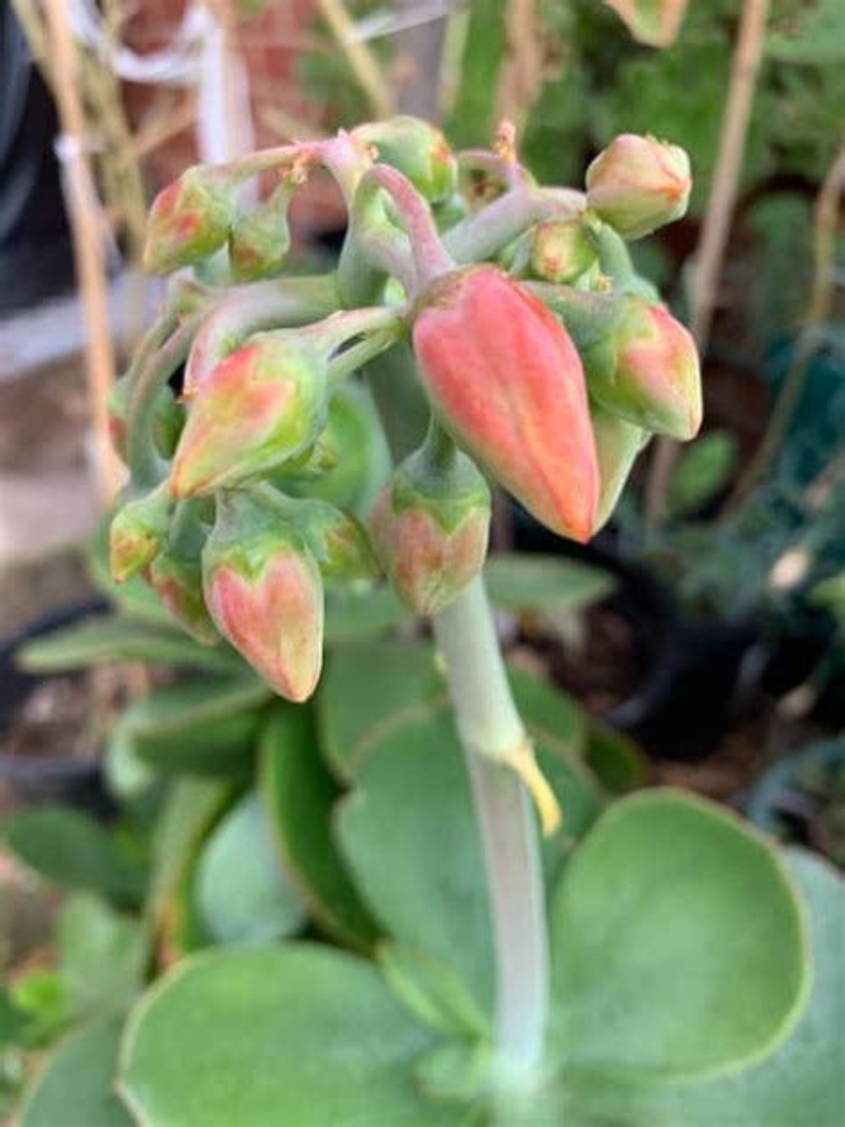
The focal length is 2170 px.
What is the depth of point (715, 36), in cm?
42.4
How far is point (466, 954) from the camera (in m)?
0.405
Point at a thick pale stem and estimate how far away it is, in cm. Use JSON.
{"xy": [501, 826], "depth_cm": 32.9}
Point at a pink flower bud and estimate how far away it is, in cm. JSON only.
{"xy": [510, 394], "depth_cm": 23.3}
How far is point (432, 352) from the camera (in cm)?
23.5
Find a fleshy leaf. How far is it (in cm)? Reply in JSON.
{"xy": [275, 1044], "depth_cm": 38.4}
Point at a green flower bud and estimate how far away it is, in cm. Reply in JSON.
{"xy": [266, 594], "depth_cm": 25.4}
